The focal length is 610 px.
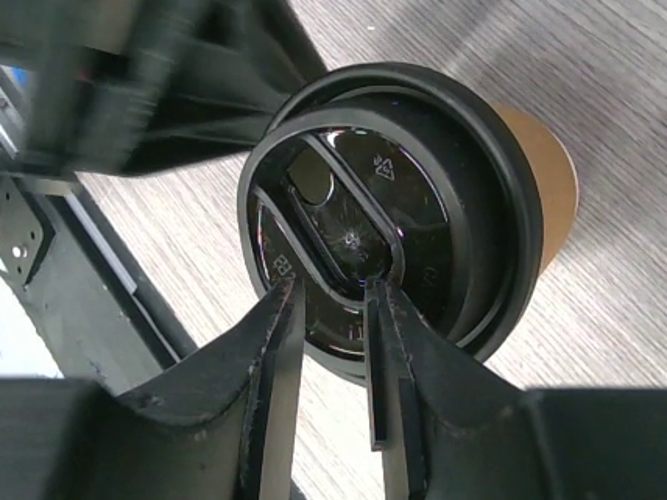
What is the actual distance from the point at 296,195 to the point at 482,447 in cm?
11.9

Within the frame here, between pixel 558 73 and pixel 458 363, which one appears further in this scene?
pixel 558 73

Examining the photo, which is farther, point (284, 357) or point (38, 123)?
point (38, 123)

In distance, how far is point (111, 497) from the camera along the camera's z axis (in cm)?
4.3

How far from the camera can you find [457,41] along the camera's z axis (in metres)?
0.234

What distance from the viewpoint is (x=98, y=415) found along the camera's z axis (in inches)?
1.56

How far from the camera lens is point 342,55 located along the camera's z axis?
267 millimetres

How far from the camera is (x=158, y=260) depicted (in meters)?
0.378

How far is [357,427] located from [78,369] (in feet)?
0.816

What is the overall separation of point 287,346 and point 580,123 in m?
0.152

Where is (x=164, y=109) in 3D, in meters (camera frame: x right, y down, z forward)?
(-0.047, -0.039, 0.169)

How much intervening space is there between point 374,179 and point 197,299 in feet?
0.791

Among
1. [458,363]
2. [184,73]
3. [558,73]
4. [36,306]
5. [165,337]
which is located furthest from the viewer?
[36,306]

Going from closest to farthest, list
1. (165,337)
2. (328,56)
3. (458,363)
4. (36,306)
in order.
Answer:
(458,363), (328,56), (165,337), (36,306)

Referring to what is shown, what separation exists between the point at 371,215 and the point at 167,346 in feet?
0.960

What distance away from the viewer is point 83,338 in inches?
17.52

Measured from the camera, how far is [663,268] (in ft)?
0.681

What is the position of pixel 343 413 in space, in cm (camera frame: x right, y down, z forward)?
(0.5, 8.2, 31.2)

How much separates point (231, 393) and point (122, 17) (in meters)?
0.086

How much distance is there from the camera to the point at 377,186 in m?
0.144

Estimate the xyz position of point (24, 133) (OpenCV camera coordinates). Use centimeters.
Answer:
(-7.5, -2.8, 14.7)

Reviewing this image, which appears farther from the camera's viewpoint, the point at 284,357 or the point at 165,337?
the point at 165,337

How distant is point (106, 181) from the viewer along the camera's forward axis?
1.296ft
